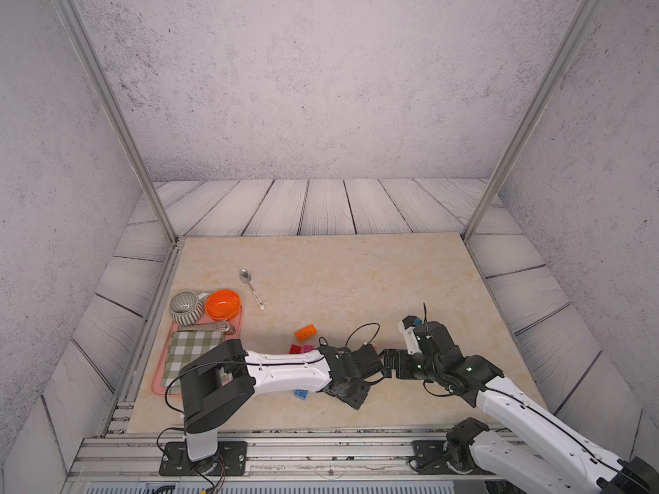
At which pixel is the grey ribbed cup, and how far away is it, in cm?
(186, 307), 101.5 cm
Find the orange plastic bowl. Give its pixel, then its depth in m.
(222, 305), 0.999 m
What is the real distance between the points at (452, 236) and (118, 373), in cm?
127.0
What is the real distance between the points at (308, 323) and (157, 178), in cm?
71.5
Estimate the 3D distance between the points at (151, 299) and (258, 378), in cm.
79.3
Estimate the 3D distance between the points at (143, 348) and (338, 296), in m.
0.639
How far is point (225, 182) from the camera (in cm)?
109.0
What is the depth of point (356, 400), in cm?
72.5
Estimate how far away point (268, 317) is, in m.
1.011
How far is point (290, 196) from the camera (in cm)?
113.5
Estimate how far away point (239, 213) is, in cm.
119.4
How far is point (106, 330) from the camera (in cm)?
85.6
